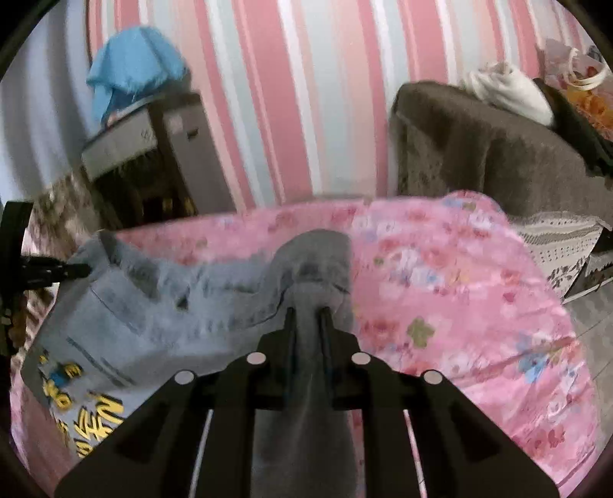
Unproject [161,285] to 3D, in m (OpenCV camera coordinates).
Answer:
(-0.171, 0.039, 0.238)

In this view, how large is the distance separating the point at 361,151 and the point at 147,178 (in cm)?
68.6

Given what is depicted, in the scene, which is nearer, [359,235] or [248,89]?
[359,235]

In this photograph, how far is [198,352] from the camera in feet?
0.61

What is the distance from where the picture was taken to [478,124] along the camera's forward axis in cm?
28.4

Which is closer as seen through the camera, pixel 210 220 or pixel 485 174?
pixel 485 174

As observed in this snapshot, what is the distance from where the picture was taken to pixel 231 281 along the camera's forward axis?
228mm

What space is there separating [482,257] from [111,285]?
0.48m

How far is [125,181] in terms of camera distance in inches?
20.26

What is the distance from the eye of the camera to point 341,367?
76 mm

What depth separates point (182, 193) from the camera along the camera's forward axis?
0.58m

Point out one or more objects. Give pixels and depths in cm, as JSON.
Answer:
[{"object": "pink floral sheet", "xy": [459, 306], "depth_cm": 20.0}, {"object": "striped wall", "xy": [290, 95], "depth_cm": 64.2}]

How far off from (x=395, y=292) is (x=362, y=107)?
26.18 inches

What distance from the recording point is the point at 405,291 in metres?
0.23

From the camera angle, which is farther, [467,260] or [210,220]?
[210,220]

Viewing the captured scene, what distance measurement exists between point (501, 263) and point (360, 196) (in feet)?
2.26

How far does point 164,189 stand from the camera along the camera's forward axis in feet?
1.82

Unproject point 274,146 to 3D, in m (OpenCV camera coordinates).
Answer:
(-0.115, -0.370, 0.767)
